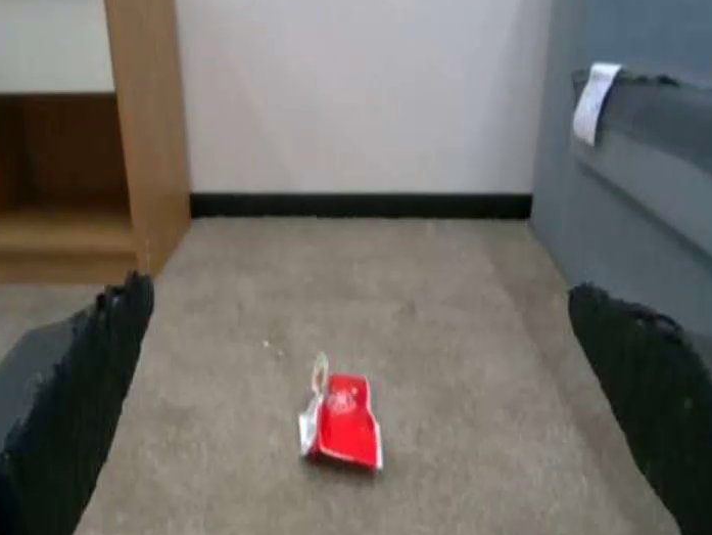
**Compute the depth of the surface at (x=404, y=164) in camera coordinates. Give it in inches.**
47.4in

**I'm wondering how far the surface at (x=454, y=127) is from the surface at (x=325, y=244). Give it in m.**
0.365m

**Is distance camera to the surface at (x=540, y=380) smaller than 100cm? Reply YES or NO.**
YES

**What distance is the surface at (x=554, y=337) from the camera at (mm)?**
820mm

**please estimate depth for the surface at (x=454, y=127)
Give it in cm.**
117.8cm

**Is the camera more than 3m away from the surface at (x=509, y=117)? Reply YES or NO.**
NO

